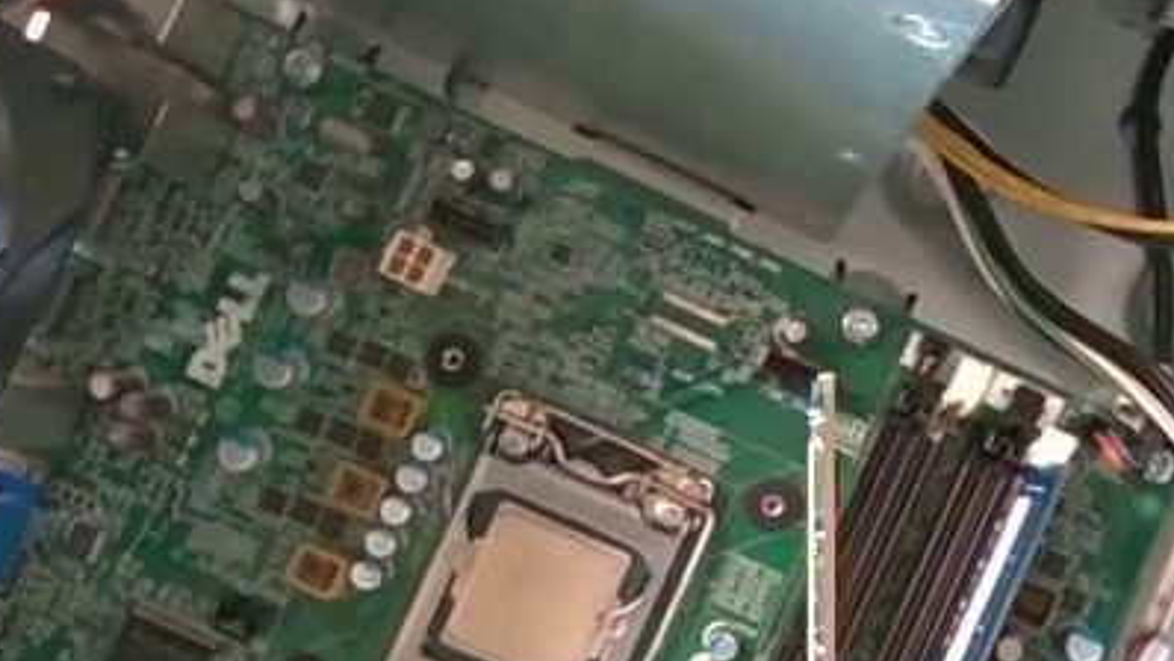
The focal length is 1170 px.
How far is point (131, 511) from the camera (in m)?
0.247
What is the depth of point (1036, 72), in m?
0.270
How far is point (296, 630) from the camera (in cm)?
24.8
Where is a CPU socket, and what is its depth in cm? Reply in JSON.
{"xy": [558, 573], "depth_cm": 24.5}
